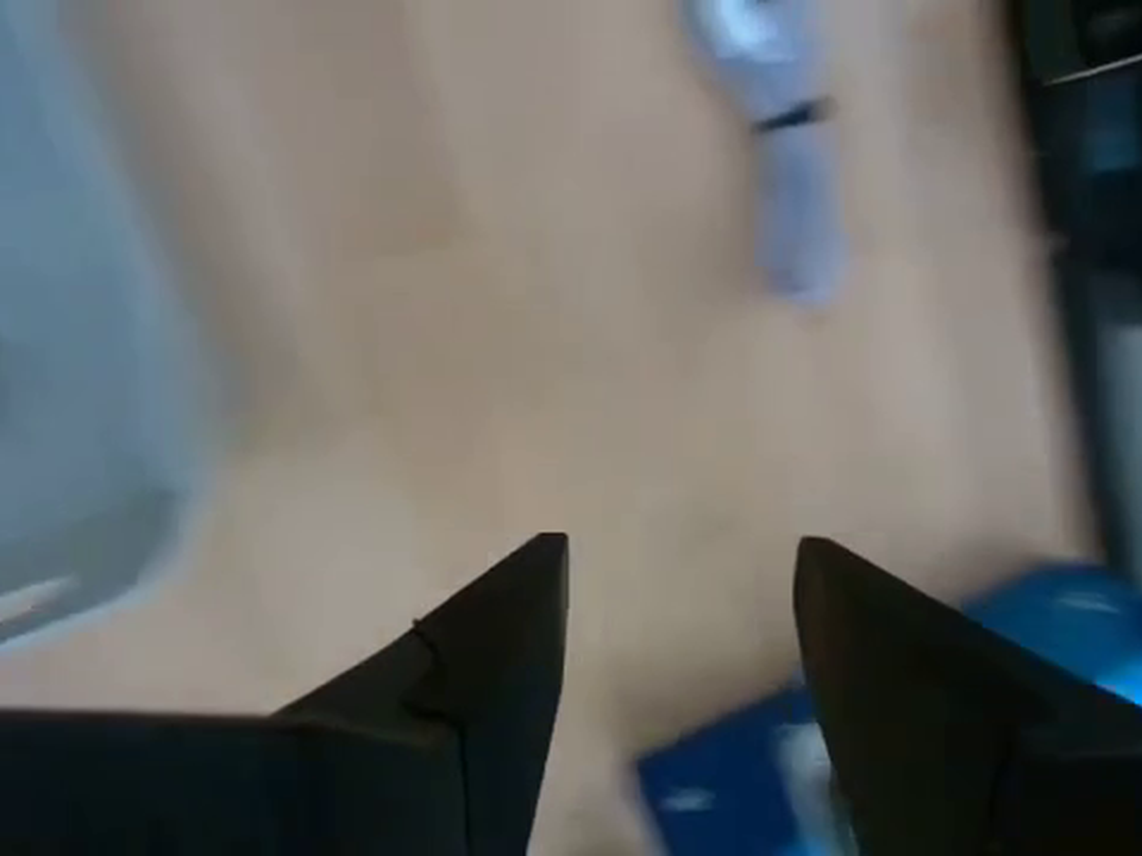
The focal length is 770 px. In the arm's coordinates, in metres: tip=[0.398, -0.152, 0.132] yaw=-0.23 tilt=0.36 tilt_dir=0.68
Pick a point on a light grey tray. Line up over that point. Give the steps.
Light grey tray: pixel (27, 519)
Spot straight below the gripper: (544, 467)
Offset right in the image ≈ -0.142 m
Offset up in the image ≈ -0.009 m
Image right, in the arm's axes = (cos(yaw), sin(yaw)) = (cos(-0.23), sin(-0.23)) = (0.974, -0.228)
Image up, in the arm's axes = (-sin(yaw), cos(yaw)) = (0.228, 0.974)
Move = offset right · image right + offset up · image up = -0.142 · (0.974, -0.228) + (-0.009) · (0.228, 0.974) = (-0.140, 0.024) m
Goal = tip + move = (0.398, -0.152) + (-0.140, 0.024) = (0.258, -0.128) m
Distance to move = √((-0.140)² + 0.024²) = 0.142 m
Lined up before the move (within 0.02 m)? 0.142 ≥ 0.02, so no
